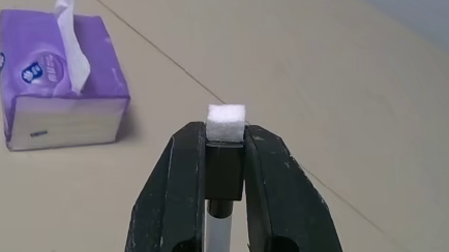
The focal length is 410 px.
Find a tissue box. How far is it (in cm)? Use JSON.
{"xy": [62, 85], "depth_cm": 32.1}
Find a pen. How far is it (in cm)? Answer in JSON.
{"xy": [223, 167], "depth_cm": 12.0}
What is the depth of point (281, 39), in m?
0.665
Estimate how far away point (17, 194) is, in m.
0.313
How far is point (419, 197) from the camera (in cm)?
48.3
